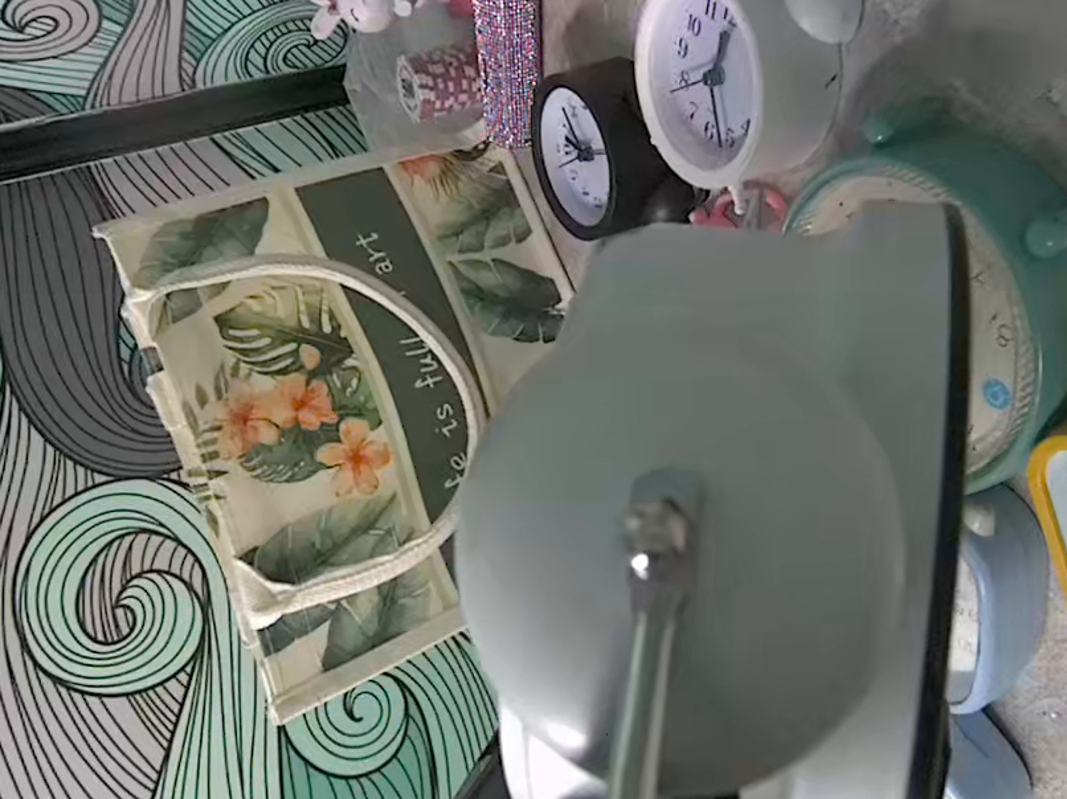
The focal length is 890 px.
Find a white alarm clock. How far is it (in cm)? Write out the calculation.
Position in the image: (745, 25)
Endpoints: (643, 7), (842, 55)
Apparent span = √((842 − 643)² + (55 − 7)²) = 205 px
Actual span ≈ 8.7 cm
Depth = focal length × actual span / apparent span = 890 × 8.7 / 205 = 37.8 cm
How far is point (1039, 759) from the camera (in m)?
0.385
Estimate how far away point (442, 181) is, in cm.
59.3
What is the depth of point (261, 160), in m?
0.896
